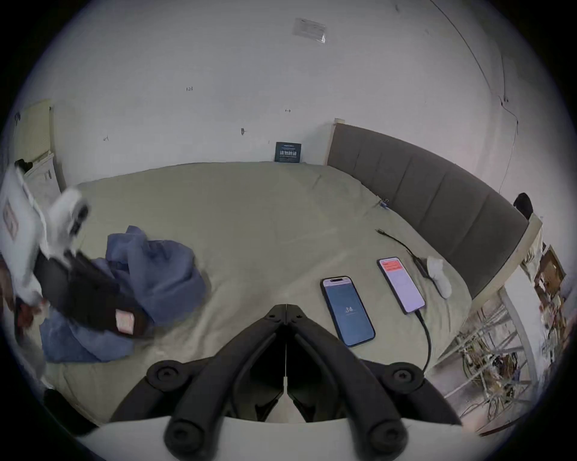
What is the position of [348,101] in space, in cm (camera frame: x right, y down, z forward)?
(41.9, -91.1, 93.3)

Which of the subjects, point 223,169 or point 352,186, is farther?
point 223,169

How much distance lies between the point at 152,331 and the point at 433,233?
77.7cm

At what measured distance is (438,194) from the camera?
41.6 cm

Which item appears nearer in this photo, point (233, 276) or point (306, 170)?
point (233, 276)

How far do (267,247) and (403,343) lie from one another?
1.202ft

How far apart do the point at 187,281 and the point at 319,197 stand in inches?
20.25

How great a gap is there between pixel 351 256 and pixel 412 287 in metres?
0.182

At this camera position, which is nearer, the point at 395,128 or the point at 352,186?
the point at 352,186

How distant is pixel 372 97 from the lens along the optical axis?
0.932 meters

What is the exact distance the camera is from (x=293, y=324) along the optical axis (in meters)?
0.080

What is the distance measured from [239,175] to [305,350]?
2.537 feet

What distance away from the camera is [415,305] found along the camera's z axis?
0.983 feet

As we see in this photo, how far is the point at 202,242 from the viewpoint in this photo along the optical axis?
0.376 meters

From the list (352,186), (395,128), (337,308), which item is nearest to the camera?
(337,308)

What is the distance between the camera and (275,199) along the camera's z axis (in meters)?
0.575

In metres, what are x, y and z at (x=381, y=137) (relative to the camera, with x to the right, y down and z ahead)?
(0.421, -0.428, 0.628)

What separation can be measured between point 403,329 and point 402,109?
1640 millimetres

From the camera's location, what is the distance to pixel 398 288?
1.106 ft

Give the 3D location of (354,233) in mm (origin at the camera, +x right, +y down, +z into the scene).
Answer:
(194, 9, 477)

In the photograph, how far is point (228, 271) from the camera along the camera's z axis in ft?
1.072

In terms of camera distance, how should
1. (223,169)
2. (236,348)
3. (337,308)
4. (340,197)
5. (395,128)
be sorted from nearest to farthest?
(236,348) → (337,308) → (340,197) → (223,169) → (395,128)

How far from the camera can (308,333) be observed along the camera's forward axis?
0.073 m
